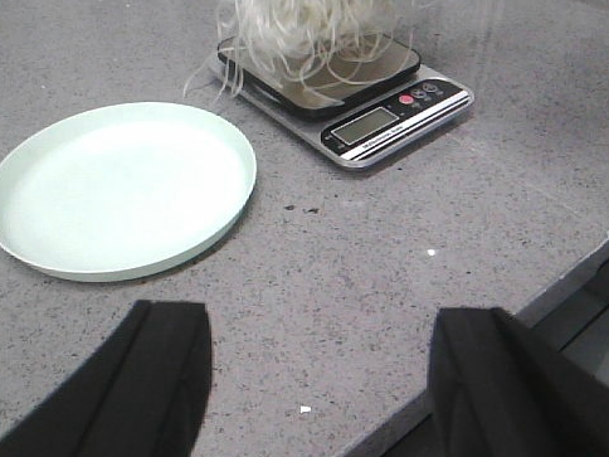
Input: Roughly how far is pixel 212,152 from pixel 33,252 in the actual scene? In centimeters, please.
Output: 14.4 centimeters
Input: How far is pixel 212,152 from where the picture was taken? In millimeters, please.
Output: 473 millimeters
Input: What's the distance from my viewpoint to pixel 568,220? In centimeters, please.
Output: 42.4 centimeters
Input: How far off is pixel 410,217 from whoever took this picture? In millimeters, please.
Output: 430 millimeters
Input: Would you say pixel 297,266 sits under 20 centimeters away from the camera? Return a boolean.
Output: false
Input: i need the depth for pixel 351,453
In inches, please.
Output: 12.5 inches
